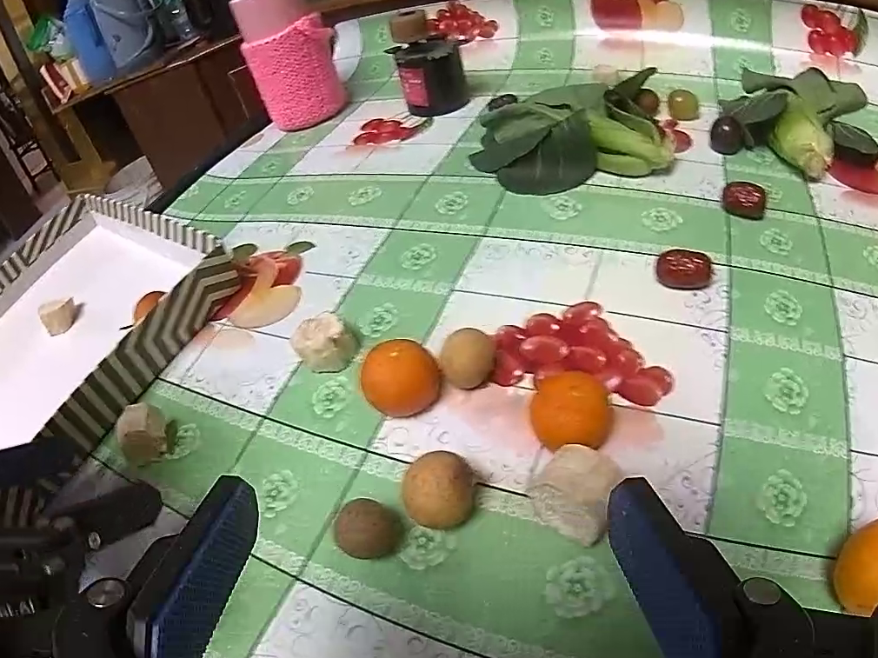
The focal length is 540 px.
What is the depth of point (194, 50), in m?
1.23
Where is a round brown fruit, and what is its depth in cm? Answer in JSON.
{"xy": [437, 484], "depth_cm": 17.2}
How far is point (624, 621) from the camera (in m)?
0.15
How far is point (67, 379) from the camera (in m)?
0.28
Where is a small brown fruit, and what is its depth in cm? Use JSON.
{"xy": [466, 355], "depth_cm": 21.4}
